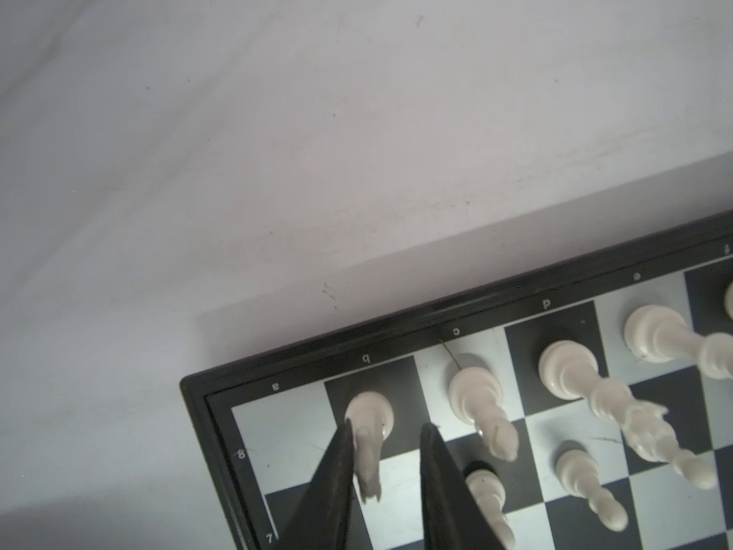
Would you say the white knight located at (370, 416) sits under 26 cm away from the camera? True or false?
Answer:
True.
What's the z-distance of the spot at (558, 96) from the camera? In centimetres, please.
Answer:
~12.2 cm.
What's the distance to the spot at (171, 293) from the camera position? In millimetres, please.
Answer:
~140 mm.
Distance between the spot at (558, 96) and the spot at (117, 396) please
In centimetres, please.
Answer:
~22.6 cm.
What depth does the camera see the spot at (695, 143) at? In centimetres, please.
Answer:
~12.1 cm.
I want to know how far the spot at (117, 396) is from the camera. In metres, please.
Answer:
~0.147 m.
